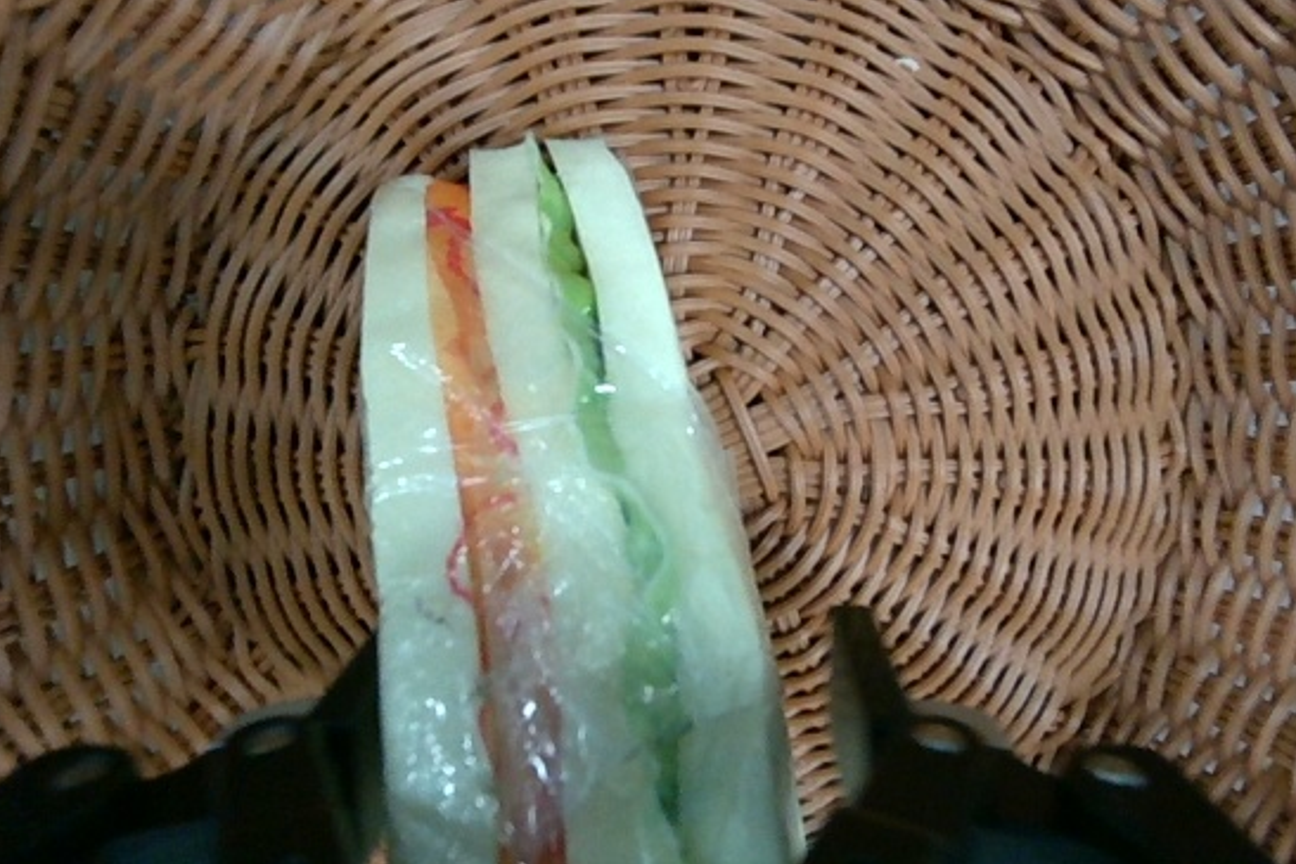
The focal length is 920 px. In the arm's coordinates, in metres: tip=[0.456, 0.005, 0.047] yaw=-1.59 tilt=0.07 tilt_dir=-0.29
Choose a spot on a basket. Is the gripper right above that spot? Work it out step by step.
Basket: pixel (1024, 98)
Where the gripper would land: (639, 642)
Gap right in the image ~ 0.078 m
Gap up in the image ~ 0.100 m
Image right, in the arm's axes = (cos(yaw), sin(yaw)) = (cos(-1.59), sin(-1.59)) = (-0.019, -1.000)
Image up, in the arm's axes = (-sin(yaw), cos(yaw)) = (1.000, -0.019)
Move = gap right * image right + gap up * image up = 0.078 * (-0.019, -1.000) + 0.100 * (1.000, -0.019) = (0.099, -0.080) m
New position = tip + move = (0.456, 0.005) + (0.099, -0.080) = (0.555, -0.075) m
Length of the move = sqrt(0.099**2 + (-0.080)**2) = 0.127 m
Lined up (within 0.02 m)? 0.127 >= 0.02, so no
